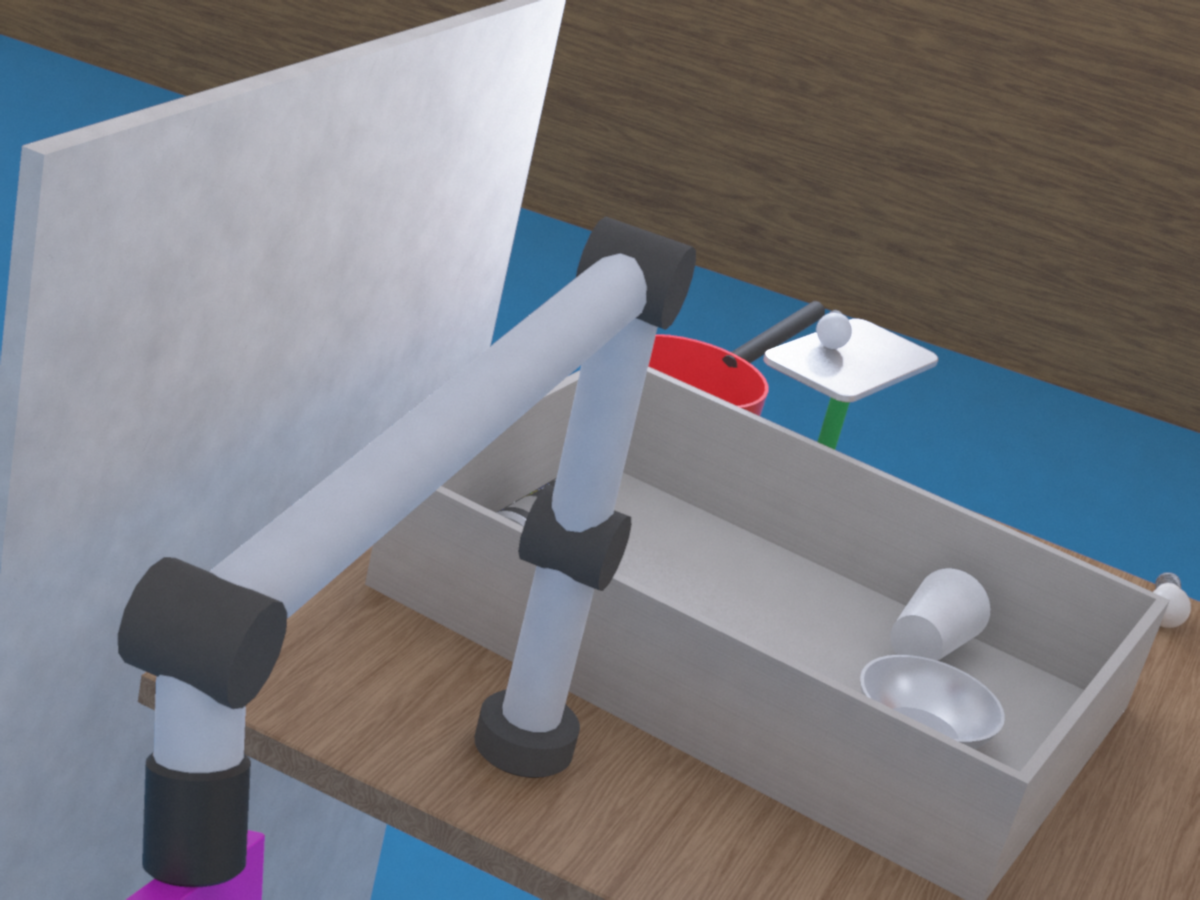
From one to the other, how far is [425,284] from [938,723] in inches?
29.35

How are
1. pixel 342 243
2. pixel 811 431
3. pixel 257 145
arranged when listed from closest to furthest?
pixel 257 145 < pixel 342 243 < pixel 811 431

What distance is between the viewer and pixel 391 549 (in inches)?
70.22

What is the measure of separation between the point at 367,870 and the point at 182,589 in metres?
1.74

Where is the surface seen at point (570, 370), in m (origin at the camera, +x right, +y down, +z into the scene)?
(-0.019, -0.052, 1.343)

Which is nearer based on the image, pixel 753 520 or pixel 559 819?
pixel 559 819

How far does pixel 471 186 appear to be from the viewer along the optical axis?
2.20 meters

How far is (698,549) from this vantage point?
200.0cm

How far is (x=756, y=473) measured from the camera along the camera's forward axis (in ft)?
6.67

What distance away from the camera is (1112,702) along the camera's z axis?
5.899 feet

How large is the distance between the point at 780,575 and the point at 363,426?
489 millimetres

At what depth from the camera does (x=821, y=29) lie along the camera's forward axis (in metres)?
5.02

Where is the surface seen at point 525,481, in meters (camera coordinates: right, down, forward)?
(-0.073, 0.031, 1.996)

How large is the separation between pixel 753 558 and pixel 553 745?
18.46 inches

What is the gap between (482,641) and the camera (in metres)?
1.76

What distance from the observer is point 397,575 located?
1789 mm

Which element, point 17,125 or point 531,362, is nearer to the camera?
point 531,362
